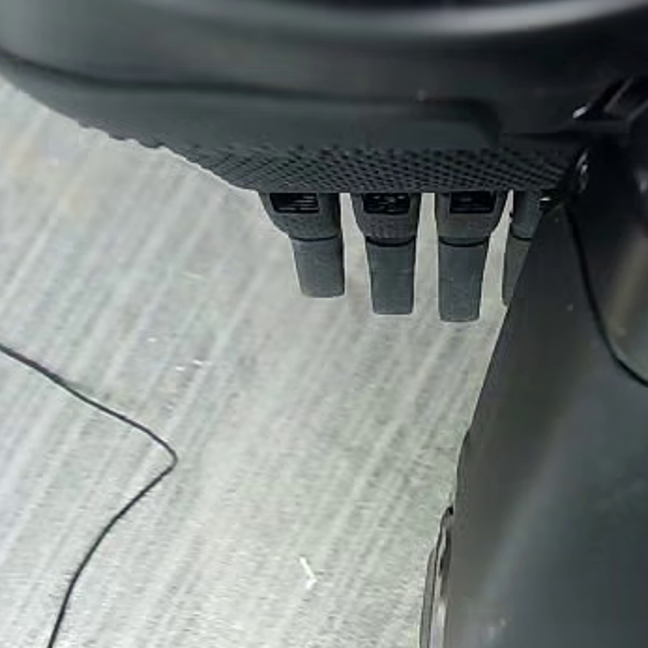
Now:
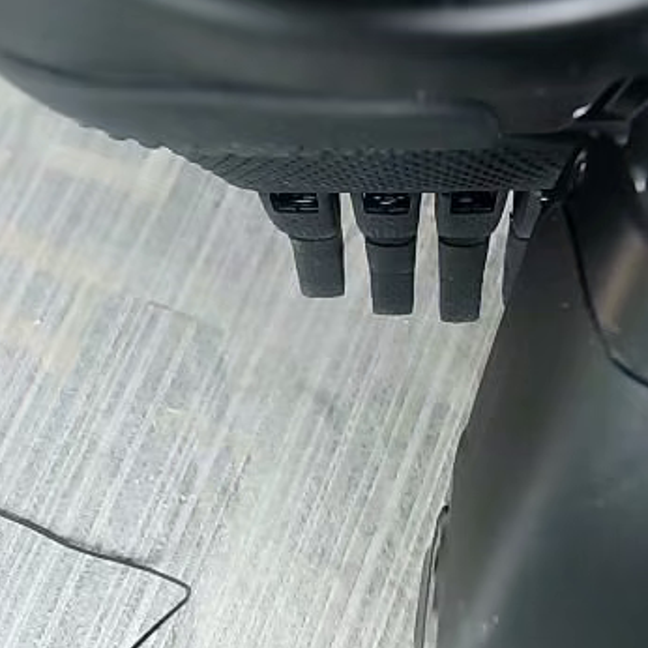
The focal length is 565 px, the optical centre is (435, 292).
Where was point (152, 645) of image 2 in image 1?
[156, 496]
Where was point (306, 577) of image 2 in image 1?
[315, 454]
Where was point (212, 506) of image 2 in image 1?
[227, 375]
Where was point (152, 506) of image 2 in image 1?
[165, 367]
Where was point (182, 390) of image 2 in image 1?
[205, 256]
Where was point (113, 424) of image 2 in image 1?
[130, 279]
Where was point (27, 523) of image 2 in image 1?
[33, 365]
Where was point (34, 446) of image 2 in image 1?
[45, 290]
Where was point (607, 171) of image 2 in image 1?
on the gripper
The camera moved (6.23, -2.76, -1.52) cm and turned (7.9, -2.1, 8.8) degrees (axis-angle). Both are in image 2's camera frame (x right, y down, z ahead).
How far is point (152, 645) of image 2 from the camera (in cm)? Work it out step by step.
In image 1: (156, 496)
Lens distortion: small
With the camera's turn undone = (156, 496) rotated by (-7.9, 2.1, -8.8) degrees = (206, 627)
Disparity in x = 206 - 152 = 54 px
Pixels from centre = 206 - 435 = -229 px
Depth = (focal length * move right - pixels from centre * move ahead) / disparity = (565 * 6.23 - (-229) * (-1.52)) / 54 = (3519.95 - 348.08) / 54 = 3171.87 / 54 = 58.7 cm
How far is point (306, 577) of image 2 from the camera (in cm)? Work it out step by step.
In image 1: (315, 454)
Lens distortion: small
With the camera's turn undone = (315, 454) rotated by (-7.9, 2.1, -8.8) degrees = (364, 557)
Disparity in x = 364 - 306 = 58 px
Pixels from centre = 364 - 435 = -71 px
Depth = (focal length * move right - pixels from centre * move ahead) / disparity = (565 * 6.23 - (-71) * (-1.52)) / 58 = (3519.95 - 107.92) / 58 = 3412.03 / 58 = 58.8 cm
